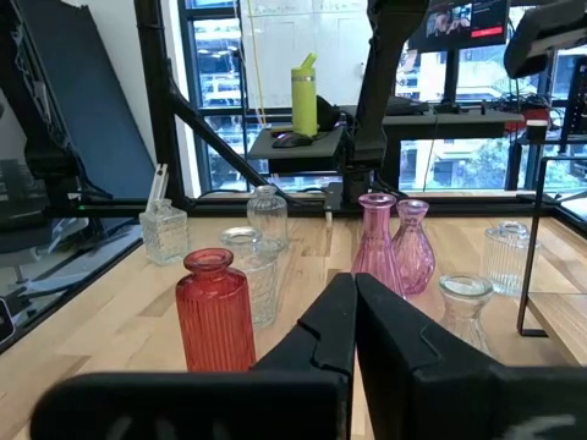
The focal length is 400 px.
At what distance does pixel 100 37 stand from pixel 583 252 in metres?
3.64

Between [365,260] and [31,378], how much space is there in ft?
1.07

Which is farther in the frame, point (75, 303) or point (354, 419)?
point (75, 303)

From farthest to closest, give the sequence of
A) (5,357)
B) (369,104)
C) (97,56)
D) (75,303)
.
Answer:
(97,56) → (369,104) → (75,303) → (5,357)

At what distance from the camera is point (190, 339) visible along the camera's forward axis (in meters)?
0.29

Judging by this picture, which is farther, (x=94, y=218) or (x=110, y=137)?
(x=110, y=137)

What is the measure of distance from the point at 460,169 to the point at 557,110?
2.337 feet

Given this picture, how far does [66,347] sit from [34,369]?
35mm

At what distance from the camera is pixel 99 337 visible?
0.43m

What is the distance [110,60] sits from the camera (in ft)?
10.92

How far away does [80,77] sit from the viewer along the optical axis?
9.599 feet

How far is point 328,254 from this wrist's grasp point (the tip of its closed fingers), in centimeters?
49.6

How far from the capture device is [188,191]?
852 mm

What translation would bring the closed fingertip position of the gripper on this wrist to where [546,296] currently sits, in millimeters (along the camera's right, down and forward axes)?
(227, 56, 260)

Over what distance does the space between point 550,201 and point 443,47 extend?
2.469ft

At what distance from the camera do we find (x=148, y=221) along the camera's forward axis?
61.0cm

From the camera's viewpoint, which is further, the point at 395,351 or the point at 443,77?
the point at 443,77

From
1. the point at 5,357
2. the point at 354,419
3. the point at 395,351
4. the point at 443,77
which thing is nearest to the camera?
the point at 395,351

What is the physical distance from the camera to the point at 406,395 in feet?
0.20

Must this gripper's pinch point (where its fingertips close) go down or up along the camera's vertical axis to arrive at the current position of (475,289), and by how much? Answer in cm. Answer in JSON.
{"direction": "down", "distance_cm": 2.9}

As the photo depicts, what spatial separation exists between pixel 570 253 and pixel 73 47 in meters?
3.31

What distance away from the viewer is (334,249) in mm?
615

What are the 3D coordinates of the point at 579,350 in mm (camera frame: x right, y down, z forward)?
(222, 101, 292)

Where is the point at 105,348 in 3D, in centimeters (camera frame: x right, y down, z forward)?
(-18.8, 13.0, 41.1)

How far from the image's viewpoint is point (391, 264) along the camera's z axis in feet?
1.25

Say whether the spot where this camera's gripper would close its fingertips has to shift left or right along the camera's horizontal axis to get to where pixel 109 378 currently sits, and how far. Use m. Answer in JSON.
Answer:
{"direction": "left", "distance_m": 0.034}

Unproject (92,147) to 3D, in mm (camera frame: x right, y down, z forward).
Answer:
(-1455, -529, 2974)
